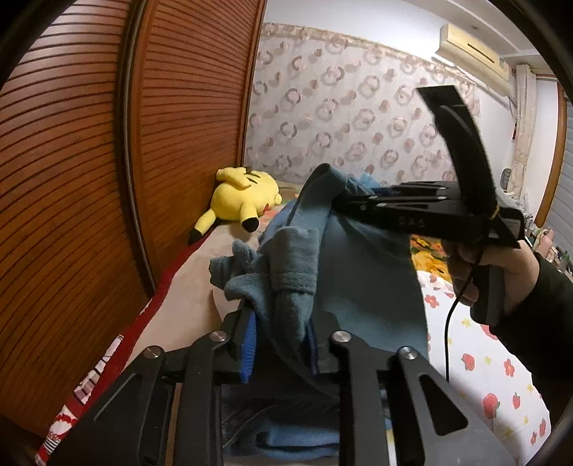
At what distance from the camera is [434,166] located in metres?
1.53

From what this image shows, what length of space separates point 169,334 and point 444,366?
503 millimetres

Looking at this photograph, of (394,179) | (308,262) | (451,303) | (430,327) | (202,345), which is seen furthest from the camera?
(394,179)

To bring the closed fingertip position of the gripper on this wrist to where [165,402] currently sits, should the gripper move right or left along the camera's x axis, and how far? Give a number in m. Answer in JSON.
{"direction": "left", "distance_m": 0.037}

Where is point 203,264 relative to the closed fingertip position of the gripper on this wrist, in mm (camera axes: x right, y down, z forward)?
(-221, 29, 475)

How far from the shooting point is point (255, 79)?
4.956 feet

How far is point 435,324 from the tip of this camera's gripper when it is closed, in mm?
281

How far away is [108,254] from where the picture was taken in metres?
0.43

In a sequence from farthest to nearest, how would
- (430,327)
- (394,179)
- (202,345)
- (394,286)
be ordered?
(394,179) → (430,327) → (394,286) → (202,345)

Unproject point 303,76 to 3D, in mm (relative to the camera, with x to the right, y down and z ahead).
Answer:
(188, -1349, 1433)

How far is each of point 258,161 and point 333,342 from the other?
202.4 centimetres

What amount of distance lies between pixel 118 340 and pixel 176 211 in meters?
0.43

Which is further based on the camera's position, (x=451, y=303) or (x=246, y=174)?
(x=246, y=174)

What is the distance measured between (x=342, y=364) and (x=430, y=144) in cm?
207.4

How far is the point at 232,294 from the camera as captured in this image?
0.11m

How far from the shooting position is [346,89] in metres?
1.42

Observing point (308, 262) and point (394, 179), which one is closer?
point (308, 262)

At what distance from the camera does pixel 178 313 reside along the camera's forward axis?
45.5 centimetres

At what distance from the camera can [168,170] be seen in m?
0.55

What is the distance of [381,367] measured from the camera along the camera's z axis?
0.209ft

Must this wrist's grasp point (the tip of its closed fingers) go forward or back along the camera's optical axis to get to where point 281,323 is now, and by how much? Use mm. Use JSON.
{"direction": "back", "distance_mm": 34}

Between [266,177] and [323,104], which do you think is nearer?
[266,177]

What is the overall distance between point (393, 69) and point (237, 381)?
6.796ft

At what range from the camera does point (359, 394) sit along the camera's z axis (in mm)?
50

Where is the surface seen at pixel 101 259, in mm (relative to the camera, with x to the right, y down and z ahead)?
(-432, 42, 404)

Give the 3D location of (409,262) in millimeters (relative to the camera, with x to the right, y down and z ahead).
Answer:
(108, 17, 163)

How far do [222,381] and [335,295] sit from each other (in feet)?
0.32
